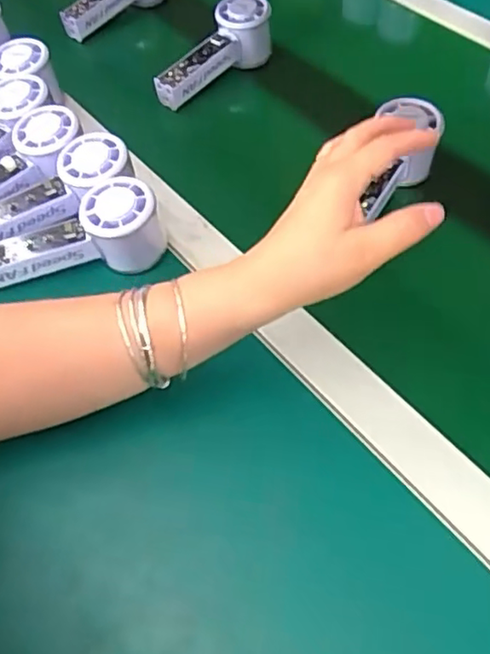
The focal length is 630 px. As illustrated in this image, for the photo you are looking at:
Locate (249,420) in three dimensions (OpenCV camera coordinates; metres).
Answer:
(0.003, 0.061, 0.436)

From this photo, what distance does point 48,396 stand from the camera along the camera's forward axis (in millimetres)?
393

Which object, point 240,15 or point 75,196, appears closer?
point 75,196

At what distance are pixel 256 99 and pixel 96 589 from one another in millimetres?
494

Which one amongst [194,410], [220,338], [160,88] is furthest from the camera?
[160,88]

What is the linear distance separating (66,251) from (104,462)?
6.48 inches

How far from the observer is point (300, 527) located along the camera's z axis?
0.408 m

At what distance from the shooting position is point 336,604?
0.389 metres

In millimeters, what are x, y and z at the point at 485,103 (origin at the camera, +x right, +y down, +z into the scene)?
(300, -278, 763)

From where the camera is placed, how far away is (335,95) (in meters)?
0.650

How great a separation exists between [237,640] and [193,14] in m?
0.671

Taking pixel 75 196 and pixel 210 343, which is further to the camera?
pixel 75 196

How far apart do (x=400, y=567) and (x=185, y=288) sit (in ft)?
0.680

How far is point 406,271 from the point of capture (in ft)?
1.784

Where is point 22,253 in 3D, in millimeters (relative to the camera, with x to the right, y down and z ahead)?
(-173, -57, 484)

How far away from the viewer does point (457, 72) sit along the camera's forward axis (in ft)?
2.457

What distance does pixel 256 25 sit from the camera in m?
0.620

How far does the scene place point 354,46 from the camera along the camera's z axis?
0.865 meters

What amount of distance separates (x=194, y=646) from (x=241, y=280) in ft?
0.675

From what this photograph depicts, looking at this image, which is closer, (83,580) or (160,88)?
(83,580)

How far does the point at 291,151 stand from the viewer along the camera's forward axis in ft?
2.278

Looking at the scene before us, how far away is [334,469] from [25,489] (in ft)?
0.645

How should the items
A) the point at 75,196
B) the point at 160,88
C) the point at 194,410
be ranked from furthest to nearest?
the point at 160,88 → the point at 75,196 → the point at 194,410
